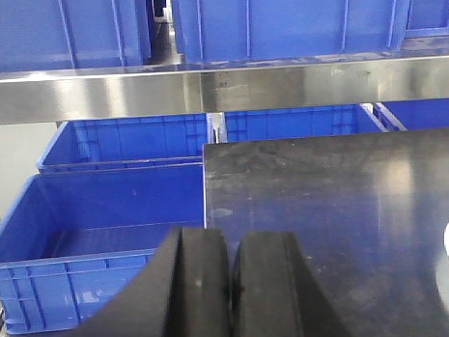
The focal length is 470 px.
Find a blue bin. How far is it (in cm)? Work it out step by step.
Position in the image: (245, 2)
Edges: (172, 4), (408, 4)
Span in pixels = 408 − 172 = 236 px
Physical span ≈ 31.7 cm
Depth = focal length × physical span / span in pixels = 470 × 31.7 / 236 = 63.1 cm
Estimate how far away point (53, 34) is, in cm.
62.7
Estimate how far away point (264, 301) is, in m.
0.087
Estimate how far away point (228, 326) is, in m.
0.086
